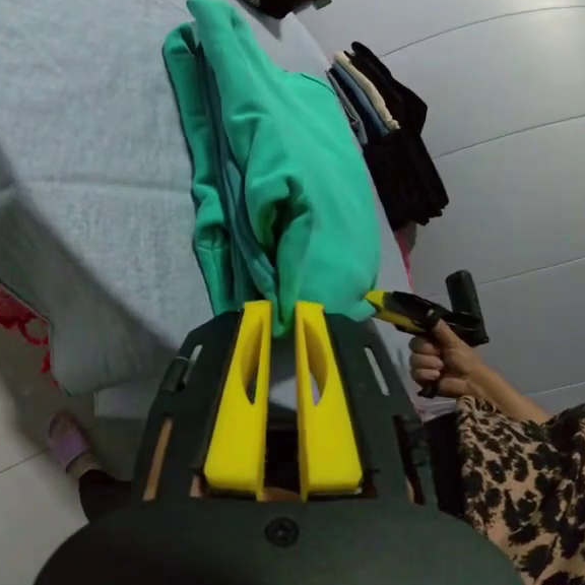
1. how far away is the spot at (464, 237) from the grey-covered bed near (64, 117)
Approximately 46.5 inches.
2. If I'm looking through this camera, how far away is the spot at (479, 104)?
Approximately 32.8 inches.
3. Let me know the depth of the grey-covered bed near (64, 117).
Approximately 4.4 inches.
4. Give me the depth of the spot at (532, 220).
Approximately 32.9 inches.
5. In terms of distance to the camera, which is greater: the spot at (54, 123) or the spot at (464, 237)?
The spot at (464, 237).
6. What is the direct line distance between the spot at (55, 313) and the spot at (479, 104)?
Approximately 52.8 inches.
